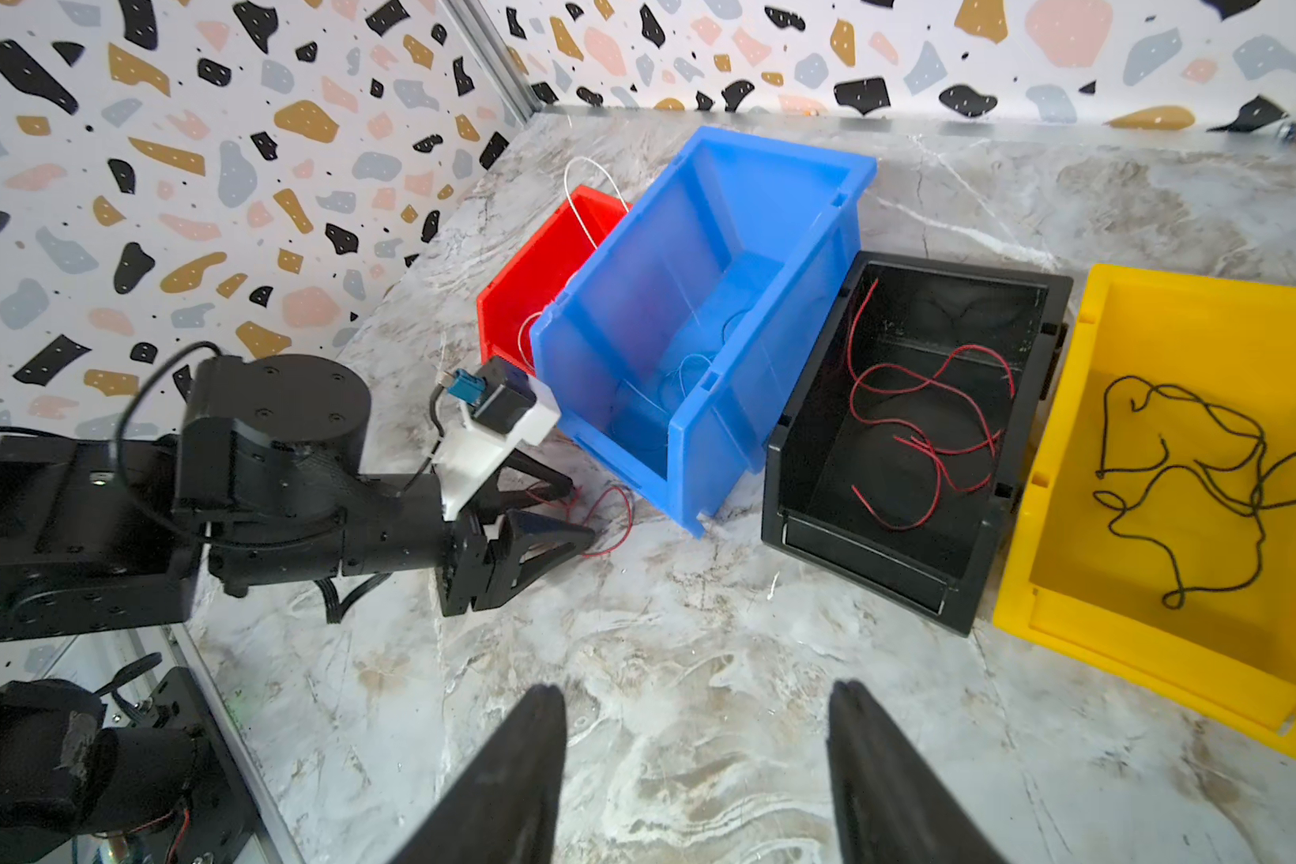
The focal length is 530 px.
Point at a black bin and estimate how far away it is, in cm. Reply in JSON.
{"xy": [938, 305], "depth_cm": 34.0}
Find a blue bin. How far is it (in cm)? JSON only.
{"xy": [674, 338], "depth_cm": 46.0}
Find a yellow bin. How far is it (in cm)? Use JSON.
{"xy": [1286, 658], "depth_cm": 23.4}
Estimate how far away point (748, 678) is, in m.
0.322
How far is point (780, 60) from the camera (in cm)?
55.5
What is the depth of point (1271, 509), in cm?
26.8
